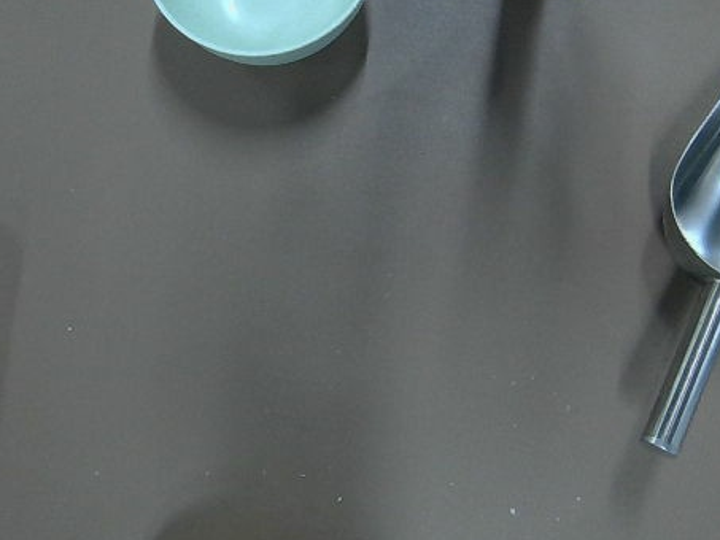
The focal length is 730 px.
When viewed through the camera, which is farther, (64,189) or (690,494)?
(64,189)

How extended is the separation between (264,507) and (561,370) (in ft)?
0.61

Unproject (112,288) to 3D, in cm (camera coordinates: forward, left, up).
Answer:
(44.3, 14.9, -1.1)

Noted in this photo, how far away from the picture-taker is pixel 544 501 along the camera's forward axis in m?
0.41

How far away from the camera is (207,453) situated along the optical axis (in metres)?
0.43

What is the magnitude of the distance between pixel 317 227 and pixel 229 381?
0.10 m

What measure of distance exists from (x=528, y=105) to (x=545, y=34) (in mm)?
47

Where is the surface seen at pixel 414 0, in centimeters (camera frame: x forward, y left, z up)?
(45.8, -3.4, 16.9)

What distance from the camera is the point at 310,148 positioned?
448mm

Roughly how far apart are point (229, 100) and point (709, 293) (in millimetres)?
296

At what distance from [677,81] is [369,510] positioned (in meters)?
0.31

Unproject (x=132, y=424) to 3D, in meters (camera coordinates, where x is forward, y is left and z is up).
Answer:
(0.431, 0.133, -0.091)

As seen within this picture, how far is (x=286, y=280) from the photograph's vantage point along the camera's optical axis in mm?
438

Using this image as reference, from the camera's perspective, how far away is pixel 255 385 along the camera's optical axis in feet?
1.41

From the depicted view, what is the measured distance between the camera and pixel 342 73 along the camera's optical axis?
0.45 m

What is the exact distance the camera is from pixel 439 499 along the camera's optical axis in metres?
0.42

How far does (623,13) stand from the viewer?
0.45m

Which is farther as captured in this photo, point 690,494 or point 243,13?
point 243,13

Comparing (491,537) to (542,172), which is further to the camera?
(542,172)

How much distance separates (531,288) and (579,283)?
0.03m

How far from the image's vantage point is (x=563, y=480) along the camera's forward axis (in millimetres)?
414
